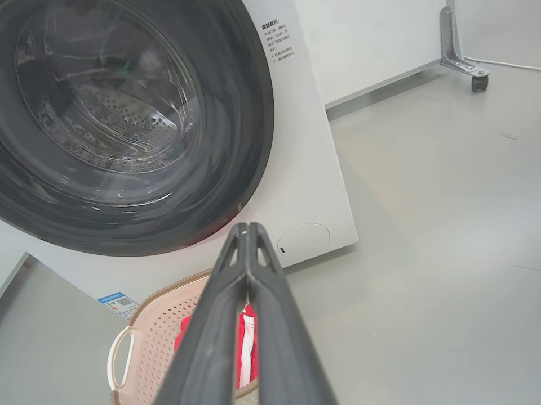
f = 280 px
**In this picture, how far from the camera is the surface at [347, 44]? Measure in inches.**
Looks like 35.7 in.

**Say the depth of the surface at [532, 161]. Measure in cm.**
Depth: 62.3 cm.

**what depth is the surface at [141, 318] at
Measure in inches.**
Depth: 20.2 in.

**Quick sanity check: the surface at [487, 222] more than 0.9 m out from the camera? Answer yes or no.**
No.

